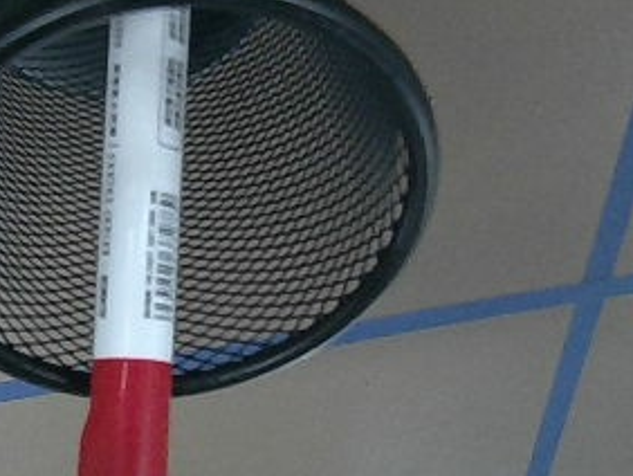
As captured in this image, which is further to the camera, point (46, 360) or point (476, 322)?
point (476, 322)

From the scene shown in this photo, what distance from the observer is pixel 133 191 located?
190 mm

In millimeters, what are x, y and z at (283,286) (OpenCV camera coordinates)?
(-7, 10, 219)

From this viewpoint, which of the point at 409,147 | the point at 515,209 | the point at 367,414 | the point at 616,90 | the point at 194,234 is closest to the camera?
the point at 409,147

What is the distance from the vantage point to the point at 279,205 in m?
0.228

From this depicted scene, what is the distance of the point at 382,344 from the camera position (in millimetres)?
378

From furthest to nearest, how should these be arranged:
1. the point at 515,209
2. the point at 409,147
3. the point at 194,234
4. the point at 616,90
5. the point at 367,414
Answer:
the point at 367,414
the point at 515,209
the point at 616,90
the point at 194,234
the point at 409,147

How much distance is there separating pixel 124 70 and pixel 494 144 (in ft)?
0.521

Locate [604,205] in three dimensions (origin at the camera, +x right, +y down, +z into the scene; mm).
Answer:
(93, -10, 352)

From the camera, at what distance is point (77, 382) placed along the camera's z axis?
20.9 centimetres

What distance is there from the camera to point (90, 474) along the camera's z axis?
0.607 feet

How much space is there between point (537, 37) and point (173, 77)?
0.139 meters

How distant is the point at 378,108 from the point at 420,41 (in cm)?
9.9

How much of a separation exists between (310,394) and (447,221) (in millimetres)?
90

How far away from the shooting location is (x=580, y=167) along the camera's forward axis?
0.337 m

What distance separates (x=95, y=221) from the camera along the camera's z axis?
0.760 ft

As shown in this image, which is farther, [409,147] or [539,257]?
[539,257]

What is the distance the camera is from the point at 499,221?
34.6 centimetres

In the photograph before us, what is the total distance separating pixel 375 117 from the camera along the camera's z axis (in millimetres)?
203

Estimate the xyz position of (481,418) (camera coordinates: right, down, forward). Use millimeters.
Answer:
(66, 73, 424)

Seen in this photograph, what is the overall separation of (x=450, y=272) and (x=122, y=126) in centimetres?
19.0

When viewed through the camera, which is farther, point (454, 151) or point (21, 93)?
point (454, 151)

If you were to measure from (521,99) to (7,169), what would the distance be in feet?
0.511
